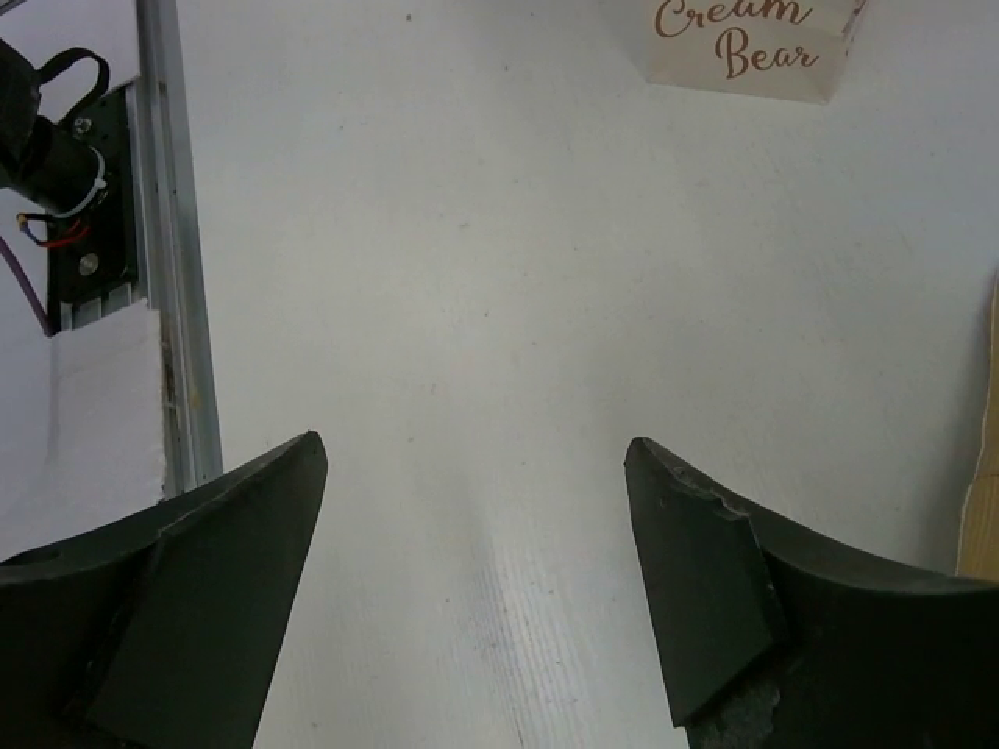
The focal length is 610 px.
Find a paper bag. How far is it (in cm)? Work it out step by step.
Position in the image: (760, 47)
Opposite edges: (650, 50), (848, 50)
Size in the image = 848 - 650 = 198 px
Actual size ~ 10.8 cm
Depth = focal length * actual size / size in the image = 610 * 10.8 / 198 = 33.3 cm
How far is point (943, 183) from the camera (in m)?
0.32
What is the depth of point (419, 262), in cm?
40.6
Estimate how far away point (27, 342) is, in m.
0.50
